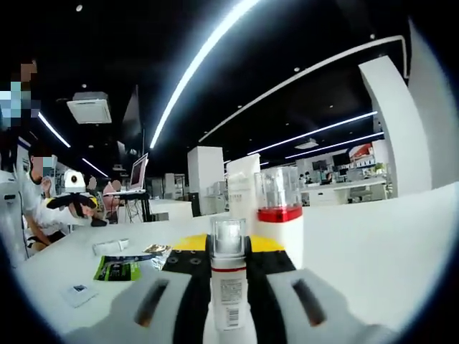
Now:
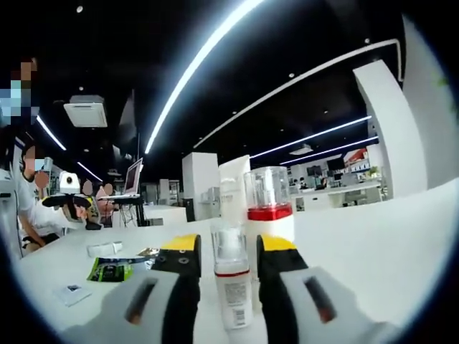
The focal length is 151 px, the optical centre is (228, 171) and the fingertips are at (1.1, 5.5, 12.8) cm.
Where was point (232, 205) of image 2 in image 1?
[241, 204]
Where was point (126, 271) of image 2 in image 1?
[133, 270]
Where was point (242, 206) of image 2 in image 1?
[252, 206]
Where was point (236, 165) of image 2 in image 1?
[245, 163]
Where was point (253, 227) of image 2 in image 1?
[263, 228]
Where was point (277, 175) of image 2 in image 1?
[288, 176]
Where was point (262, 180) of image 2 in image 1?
[272, 181]
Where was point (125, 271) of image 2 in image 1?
[131, 269]
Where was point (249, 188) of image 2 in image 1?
[259, 188]
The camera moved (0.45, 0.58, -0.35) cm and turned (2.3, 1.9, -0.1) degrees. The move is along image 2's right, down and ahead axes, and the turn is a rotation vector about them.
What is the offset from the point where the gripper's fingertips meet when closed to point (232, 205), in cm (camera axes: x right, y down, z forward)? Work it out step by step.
Match in image 1: (241, 204)
Lens distortion: small
Without the rotation = (241, 204) rotated by (-2.3, -1.9, 0.1) degrees = (236, 210)
Disparity in y = 210 - 205 = 5 px, too small to triangulate
Depth by eye: about 16.6 cm
Right of the camera = (x - centre x) * depth / focal length = (232 - 228) * 16.6 / 151 = 0.4 cm
Down from the camera = (y - centre y) * depth / focal length = (205 - 171) * 16.6 / 151 = 3.7 cm
Offset = (right, down, depth) - fingertips = (0.4, 3.7, 16.6) - (1.1, 5.5, 12.8) = (-0.7, -1.8, 3.8) cm
Between the fingers? no
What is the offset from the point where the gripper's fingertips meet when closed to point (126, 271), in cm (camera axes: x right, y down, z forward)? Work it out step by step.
Match in image 1: (133, 270)
Lens distortion: too large to triangulate
Depth by eye: about 19.2 cm
Right of the camera: about -19.7 cm
Down from the camera: about 19.5 cm
Offset = (right, down, depth) - fingertips = (-19.7, 19.5, 19.2) - (1.1, 5.5, 12.8) = (-20.8, 14.0, 6.4) cm
Between the fingers? no
